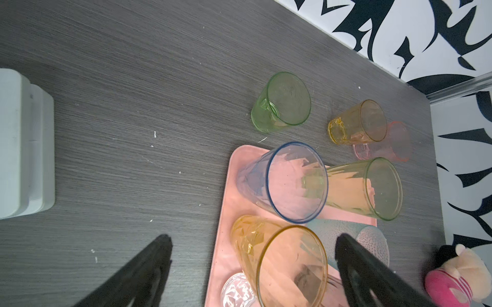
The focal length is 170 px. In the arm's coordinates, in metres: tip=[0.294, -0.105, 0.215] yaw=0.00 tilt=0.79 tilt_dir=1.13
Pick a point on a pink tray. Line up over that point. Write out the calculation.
Pink tray: at (236, 206)
Spot straight below the gripper: (200, 209)
Error right in the picture ≈ 0.060 m
Error up in the picture ≈ 0.002 m
Picture right, in the arm's axes = (cos(yaw), sin(yaw)) = (cos(0.00), sin(0.00)) = (1.000, 0.000)
Picture up, in the arm's axes = (-sin(yaw), cos(yaw)) = (0.000, 1.000)
Move = error right · picture right + error up · picture up = 0.060 · (1.000, 0.000) + 0.002 · (0.000, 1.000) = (0.060, 0.002) m
New position = tip + move = (0.294, -0.105) + (0.060, 0.002) = (0.354, -0.103) m
Distance to move = √(0.060² + 0.002²) = 0.060 m
Lined up before moving (within 0.02 m)? 0.060 ≥ 0.02, so no
